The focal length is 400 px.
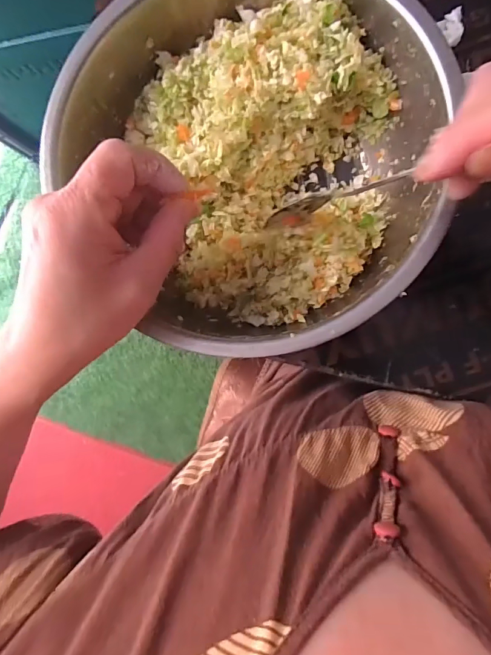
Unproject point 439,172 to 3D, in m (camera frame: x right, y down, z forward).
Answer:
(0.076, -0.061, 0.152)

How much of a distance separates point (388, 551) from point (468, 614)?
3.3 centimetres

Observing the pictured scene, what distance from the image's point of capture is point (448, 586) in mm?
166

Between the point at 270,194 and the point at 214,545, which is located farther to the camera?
the point at 270,194

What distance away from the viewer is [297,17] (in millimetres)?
242

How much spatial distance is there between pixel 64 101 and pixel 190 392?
3.100ft

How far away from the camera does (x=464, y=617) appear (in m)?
0.16

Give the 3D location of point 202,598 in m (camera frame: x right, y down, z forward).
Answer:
(-0.018, 0.112, 0.180)

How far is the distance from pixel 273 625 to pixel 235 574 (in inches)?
1.09

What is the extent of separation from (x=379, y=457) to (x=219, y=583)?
106 millimetres

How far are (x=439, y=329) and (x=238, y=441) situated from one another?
0.541 ft

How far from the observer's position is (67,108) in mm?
254

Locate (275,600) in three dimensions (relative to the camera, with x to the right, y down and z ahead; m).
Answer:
(0.012, 0.108, 0.171)

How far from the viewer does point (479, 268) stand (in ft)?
0.94

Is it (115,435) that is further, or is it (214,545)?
(115,435)

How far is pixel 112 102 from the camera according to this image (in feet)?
0.92

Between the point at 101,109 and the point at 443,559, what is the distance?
1.071ft

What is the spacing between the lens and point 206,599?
18.0 centimetres

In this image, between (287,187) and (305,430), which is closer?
(305,430)

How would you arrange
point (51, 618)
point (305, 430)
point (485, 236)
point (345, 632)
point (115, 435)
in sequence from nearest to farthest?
1. point (345, 632)
2. point (51, 618)
3. point (305, 430)
4. point (485, 236)
5. point (115, 435)

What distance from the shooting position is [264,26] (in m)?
0.24

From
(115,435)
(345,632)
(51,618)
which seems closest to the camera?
(345,632)

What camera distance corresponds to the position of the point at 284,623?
163 millimetres
